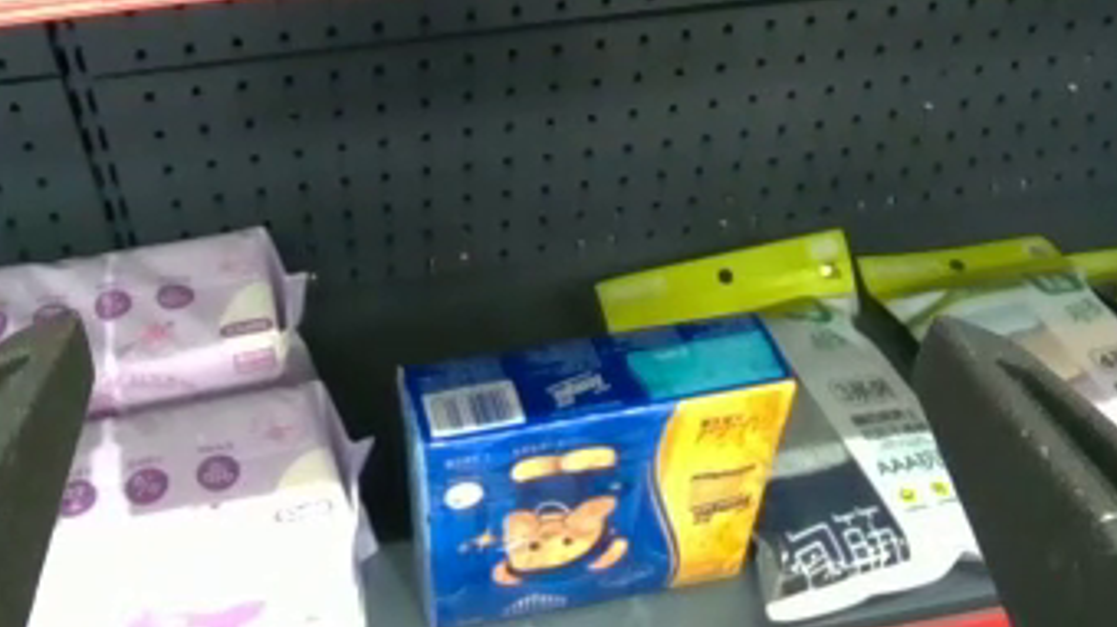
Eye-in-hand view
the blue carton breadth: 16.6 cm
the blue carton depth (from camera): 46.3 cm
